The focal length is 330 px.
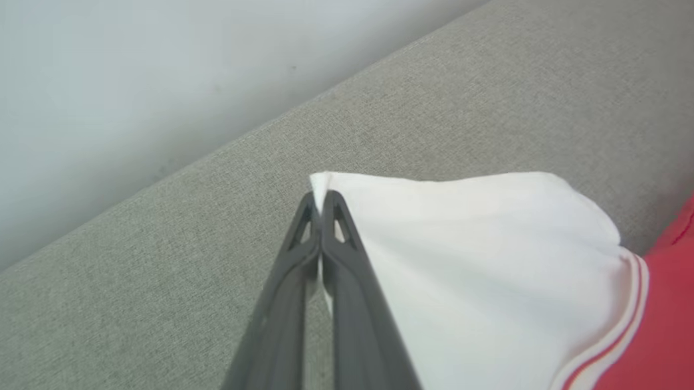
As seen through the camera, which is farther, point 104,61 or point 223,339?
point 104,61

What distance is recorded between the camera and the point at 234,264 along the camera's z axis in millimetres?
190

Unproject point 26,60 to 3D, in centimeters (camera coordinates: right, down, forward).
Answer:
(-22.6, -9.6, 19.8)

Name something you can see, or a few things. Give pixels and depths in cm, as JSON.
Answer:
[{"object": "plain pale wall", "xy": [58, 72], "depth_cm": 21.8}]

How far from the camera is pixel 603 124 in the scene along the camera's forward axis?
0.842 feet

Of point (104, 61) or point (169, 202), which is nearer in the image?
point (169, 202)

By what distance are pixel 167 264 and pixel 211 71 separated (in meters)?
0.208

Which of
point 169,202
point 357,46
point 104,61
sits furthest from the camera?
point 357,46

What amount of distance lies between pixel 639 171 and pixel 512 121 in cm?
9.3

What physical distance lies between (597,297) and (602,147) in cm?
11.1

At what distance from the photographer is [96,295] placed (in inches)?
6.95

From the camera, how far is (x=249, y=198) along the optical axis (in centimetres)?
21.1

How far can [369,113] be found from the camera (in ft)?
0.822

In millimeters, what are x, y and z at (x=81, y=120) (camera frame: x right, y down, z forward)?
(-233, -66, 257)

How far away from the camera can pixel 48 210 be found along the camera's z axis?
295 millimetres

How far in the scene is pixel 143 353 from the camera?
16.5cm

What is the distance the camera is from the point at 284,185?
8.55 inches

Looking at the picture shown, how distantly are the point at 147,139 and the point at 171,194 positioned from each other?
5.83 inches
